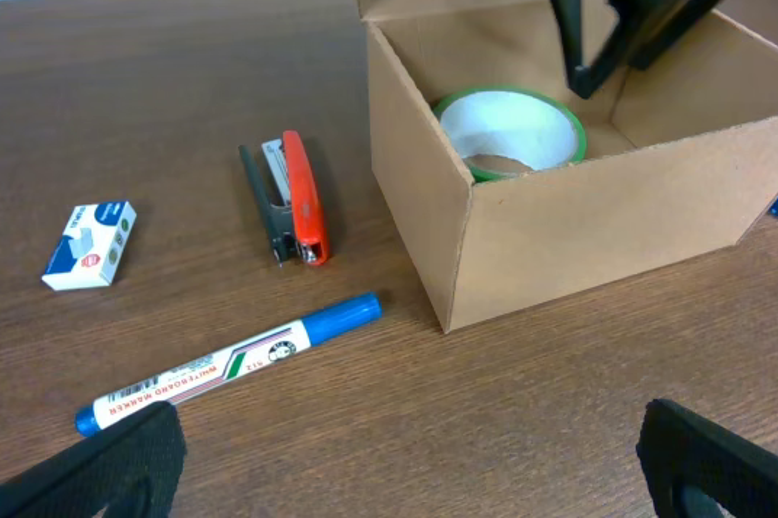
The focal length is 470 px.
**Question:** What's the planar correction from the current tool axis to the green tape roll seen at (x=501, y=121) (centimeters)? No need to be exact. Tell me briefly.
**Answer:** The gripper should go 5 centimeters right and 2 centimeters up.

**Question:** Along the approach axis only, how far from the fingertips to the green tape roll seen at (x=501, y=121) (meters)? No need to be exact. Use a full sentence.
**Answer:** The forward distance from the fingertips along the approach axis to the green tape roll seen at (x=501, y=121) is 0.22 meters.

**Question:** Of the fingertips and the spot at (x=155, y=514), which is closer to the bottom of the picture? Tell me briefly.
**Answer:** The spot at (x=155, y=514) is nearer the bottom of the picture than the fingertips.

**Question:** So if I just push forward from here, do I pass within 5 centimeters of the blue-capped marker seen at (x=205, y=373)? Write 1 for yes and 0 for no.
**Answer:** 0

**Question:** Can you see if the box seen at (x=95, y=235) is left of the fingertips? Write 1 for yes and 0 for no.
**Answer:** 1

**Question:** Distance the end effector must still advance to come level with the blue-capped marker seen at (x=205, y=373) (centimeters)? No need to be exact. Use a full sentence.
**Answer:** Measured along the approach axis, the fingertips are short of the blue-capped marker seen at (x=205, y=373) by 9 centimeters.

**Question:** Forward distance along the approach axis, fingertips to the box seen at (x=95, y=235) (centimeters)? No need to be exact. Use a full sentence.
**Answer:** The approach depth from the fingertips to the box seen at (x=95, y=235) is about 16 centimeters.

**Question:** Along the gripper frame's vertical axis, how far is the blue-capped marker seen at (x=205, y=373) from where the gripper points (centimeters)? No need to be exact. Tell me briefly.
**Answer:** The gripper should go 7 centimeters down.

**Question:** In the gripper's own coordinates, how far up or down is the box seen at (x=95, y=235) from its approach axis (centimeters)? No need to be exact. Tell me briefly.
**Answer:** Move 3 centimeters down.

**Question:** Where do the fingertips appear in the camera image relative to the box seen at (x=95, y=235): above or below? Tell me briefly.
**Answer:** The fingertips appear below the box seen at (x=95, y=235) in the camera image.

